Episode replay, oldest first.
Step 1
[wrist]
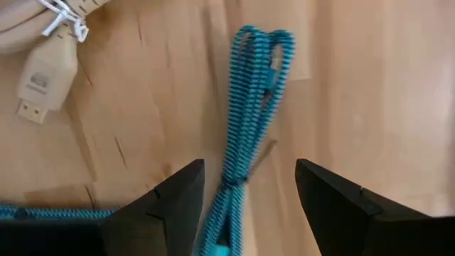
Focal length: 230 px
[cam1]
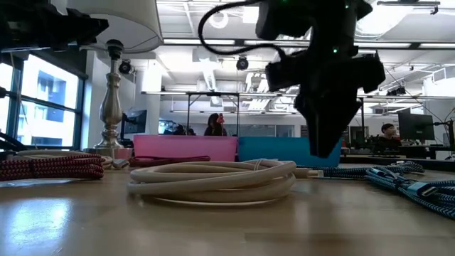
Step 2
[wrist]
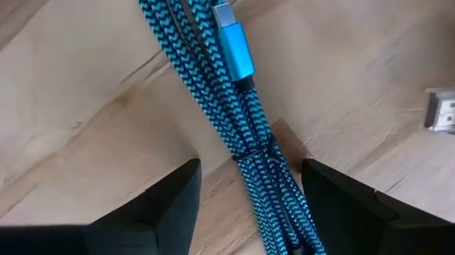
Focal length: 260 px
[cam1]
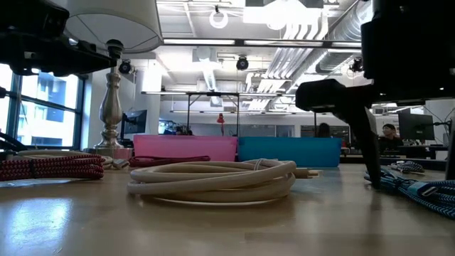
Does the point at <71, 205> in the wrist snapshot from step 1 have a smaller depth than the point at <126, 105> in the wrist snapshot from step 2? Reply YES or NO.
NO.

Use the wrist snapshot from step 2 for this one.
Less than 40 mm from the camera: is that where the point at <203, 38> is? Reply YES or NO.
NO.

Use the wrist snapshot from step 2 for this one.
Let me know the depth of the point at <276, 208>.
104 mm.

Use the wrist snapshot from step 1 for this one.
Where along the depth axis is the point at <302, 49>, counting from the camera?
128 mm.

